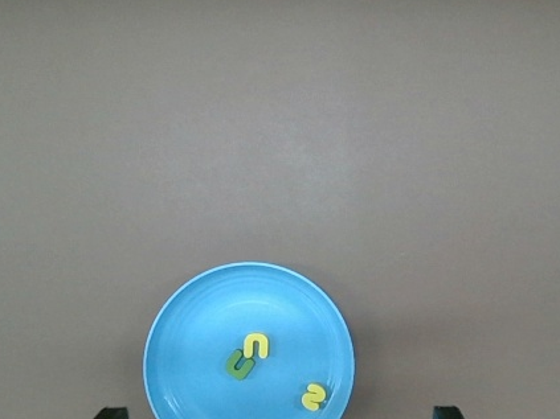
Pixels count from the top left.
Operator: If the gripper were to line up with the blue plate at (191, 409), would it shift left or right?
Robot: Left.
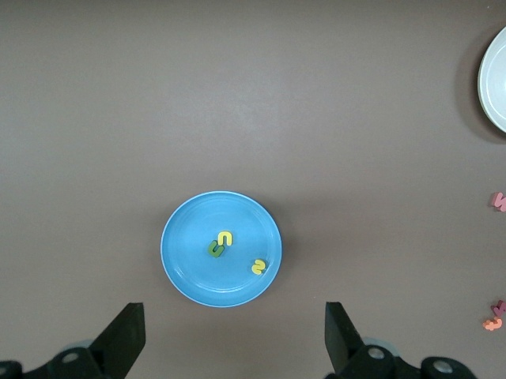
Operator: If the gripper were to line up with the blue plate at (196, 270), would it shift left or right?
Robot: Left.
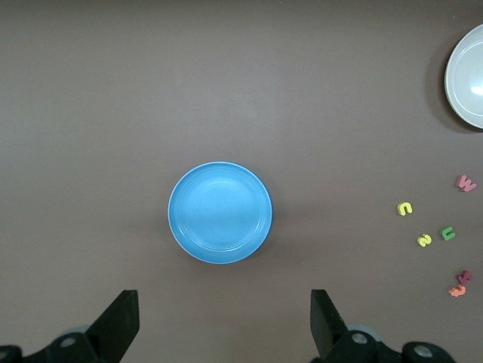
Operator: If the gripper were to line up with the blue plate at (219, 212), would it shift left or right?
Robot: Left.
